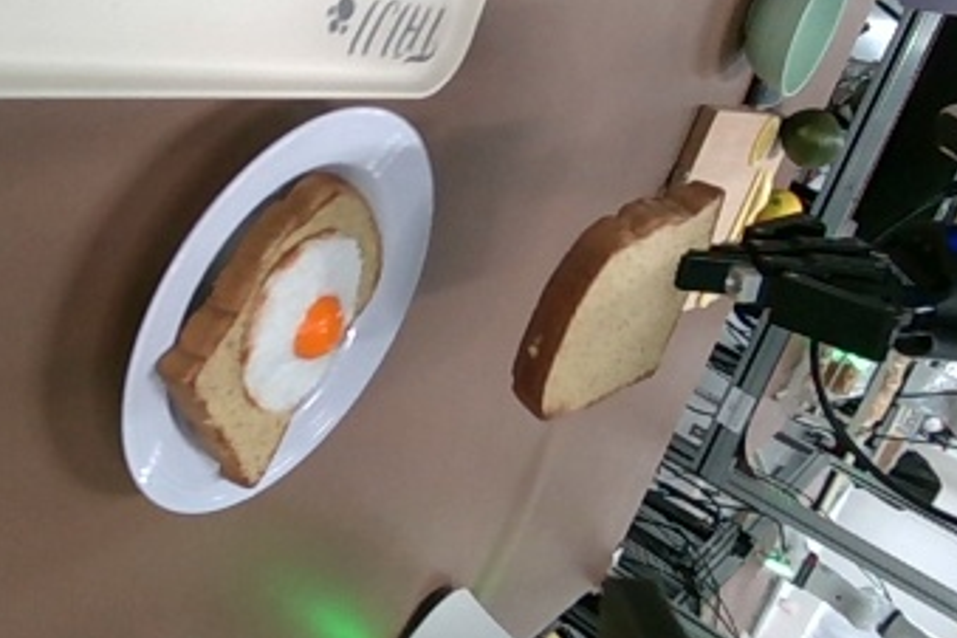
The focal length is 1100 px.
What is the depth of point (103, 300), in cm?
47.0
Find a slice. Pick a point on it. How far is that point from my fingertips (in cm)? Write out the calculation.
Where the fingertips would meet: pixel (279, 632), depth ~ 16.4 cm
Slice: pixel (230, 354), depth ~ 48.3 cm
Forward = object depth - fingertip depth = 48.3 - 16.4 = 31.9 cm
Right of the fingertips ~ -4.1 cm
Down from the fingertips ~ -0.2 cm
Straight-line distance = sqrt(forward**2 + right**2 + down**2) = sqrt(31.9**2 + (-4.1)**2 + (-0.2)**2) = 32.2 cm
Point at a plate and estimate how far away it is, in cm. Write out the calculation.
Pixel: (368, 148)
Opposite edges: (161, 503), (394, 115)
Size in the image = sqrt((394 - 161)**2 + (503 - 115)**2) = 453 px
True size ~ 21.5 cm
Distance from the camera = focal length * true size / size in the image = 1100 * 21.5 / 453 = 52.2 cm
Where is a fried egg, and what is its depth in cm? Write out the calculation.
Pixel: (303, 311)
Opposite edges: (265, 408), (335, 235)
Size in the image = sqrt((335 - 265)**2 + (408 - 235)**2) = 187 px
True size ~ 8.8 cm
Distance from the camera = focal length * true size / size in the image = 1100 * 8.8 / 187 = 51.8 cm
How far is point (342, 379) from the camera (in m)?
0.609
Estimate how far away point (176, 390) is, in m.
0.477
